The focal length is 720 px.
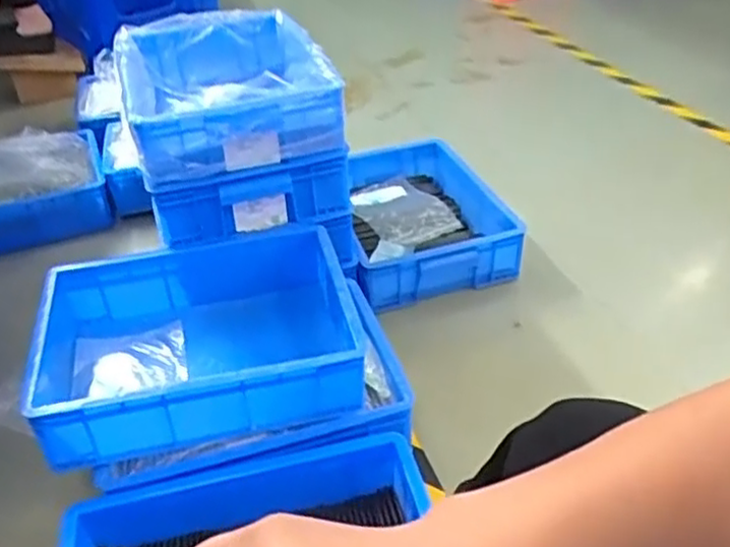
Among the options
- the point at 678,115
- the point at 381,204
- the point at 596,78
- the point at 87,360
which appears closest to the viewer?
the point at 87,360

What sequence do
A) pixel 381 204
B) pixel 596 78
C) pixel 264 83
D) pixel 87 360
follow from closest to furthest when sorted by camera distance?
1. pixel 87 360
2. pixel 264 83
3. pixel 381 204
4. pixel 596 78

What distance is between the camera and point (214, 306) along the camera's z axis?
3.796 feet

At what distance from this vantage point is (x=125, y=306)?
113.0 centimetres

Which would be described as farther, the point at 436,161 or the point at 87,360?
the point at 436,161

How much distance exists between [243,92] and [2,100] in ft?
4.310

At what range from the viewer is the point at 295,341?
1.217m

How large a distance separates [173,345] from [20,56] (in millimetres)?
1916

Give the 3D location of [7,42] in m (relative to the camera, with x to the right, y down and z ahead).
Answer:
(-1.235, -0.799, 2.486)

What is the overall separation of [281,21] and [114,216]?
599 mm

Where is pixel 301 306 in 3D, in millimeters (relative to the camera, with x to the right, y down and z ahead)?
(-106, 55, 1195)

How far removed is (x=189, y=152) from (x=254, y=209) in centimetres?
15.1

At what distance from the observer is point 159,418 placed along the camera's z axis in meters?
0.875

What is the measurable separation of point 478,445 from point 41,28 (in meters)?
2.127

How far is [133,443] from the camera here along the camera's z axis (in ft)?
2.927

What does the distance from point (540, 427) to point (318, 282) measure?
0.751m

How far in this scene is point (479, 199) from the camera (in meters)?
1.702

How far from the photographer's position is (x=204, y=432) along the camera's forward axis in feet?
2.948

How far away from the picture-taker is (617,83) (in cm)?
243.5

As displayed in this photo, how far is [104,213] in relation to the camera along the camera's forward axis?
1665 mm

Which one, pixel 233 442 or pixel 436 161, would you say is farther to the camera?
pixel 436 161

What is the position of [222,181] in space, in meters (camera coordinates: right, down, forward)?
(-0.214, -0.138, 1.077)

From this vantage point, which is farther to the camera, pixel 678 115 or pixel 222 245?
pixel 678 115
